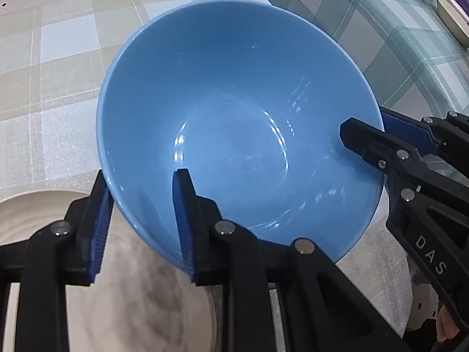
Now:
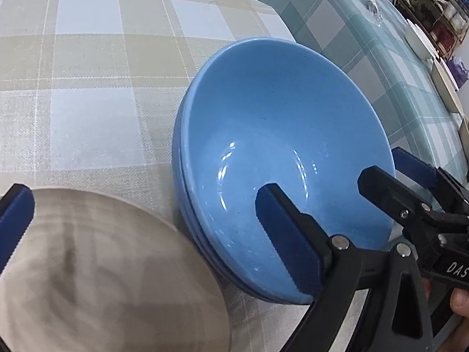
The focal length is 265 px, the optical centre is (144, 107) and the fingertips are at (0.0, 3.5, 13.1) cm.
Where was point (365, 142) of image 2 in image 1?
[345, 91]
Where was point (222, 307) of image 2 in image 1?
[202, 298]
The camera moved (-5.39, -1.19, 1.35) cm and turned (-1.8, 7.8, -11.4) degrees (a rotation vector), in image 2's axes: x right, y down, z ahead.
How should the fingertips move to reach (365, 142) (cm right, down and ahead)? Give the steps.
Match in image 1: (345, 91)
Lens distortion: too large to triangulate
Estimated depth ≈ 15.2 cm
Right of the camera ≈ 17.2 cm
Down from the camera ≈ 2.7 cm
From the fingertips = (right, down, depth) - fingertips = (17.2, 2.7, 15.2) - (0.0, 3.5, 13.1) = (17.2, -0.8, 2.1) cm
Between the fingers? no
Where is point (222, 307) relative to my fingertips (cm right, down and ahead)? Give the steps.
Match in image 1: (202, 298)
Lens distortion: too large to triangulate
Estimated depth ≈ 12.6 cm
Right of the camera ≈ 4.9 cm
Down from the camera ≈ 12.5 cm
From the fingertips = (right, down, depth) - fingertips = (4.9, 12.5, 12.6) - (0.0, 3.5, 13.1) = (4.9, 9.0, -0.5) cm
Between the fingers? no
